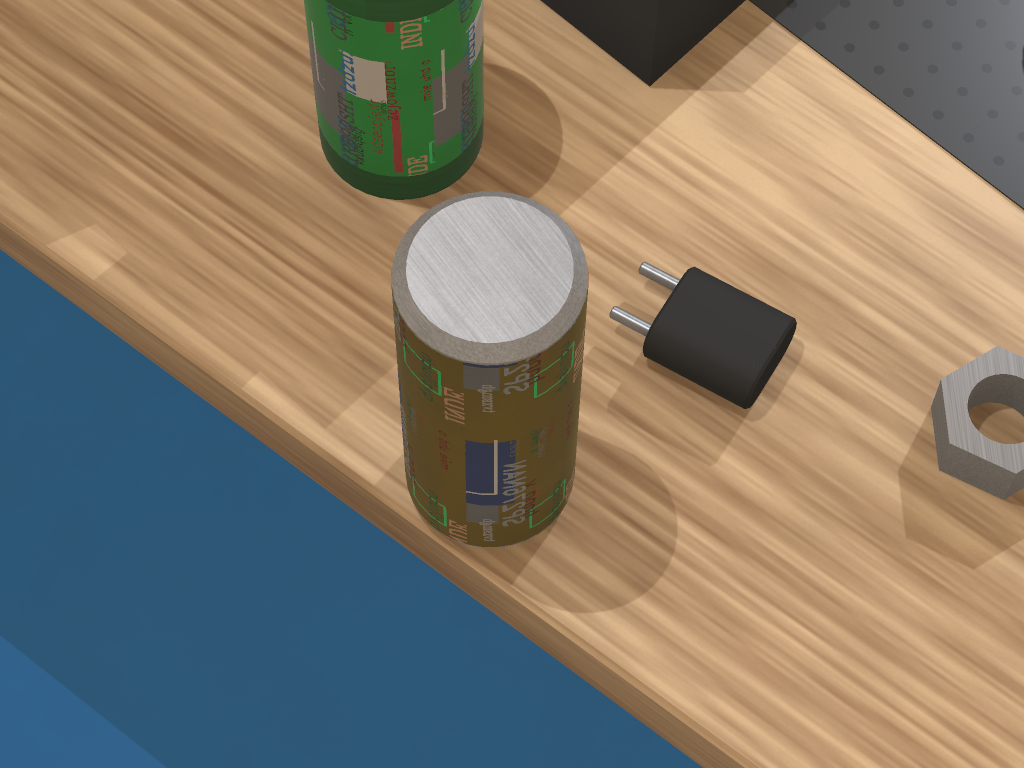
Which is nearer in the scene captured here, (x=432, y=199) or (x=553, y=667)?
(x=432, y=199)

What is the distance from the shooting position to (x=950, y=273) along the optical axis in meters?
0.820

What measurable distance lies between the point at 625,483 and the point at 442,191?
12.2 cm

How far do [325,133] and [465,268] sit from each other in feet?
0.557

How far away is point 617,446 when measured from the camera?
0.791m

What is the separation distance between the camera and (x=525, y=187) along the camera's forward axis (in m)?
0.833

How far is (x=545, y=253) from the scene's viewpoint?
66.8 centimetres

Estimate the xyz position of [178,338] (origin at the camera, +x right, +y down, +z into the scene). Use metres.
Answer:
(-0.108, -0.015, 0.807)

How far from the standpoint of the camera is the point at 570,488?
0.774 metres

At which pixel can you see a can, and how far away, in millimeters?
[489, 365], 659 millimeters

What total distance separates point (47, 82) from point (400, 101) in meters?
0.145

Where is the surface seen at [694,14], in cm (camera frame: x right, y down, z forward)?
(6.1, -12.4, 83.8)

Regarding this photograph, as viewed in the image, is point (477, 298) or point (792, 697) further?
point (792, 697)

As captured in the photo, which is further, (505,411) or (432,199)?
(432,199)

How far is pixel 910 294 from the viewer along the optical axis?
816mm

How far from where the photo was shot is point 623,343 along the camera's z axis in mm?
807

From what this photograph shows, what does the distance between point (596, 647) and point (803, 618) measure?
0.065 m

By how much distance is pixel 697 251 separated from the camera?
82.3cm
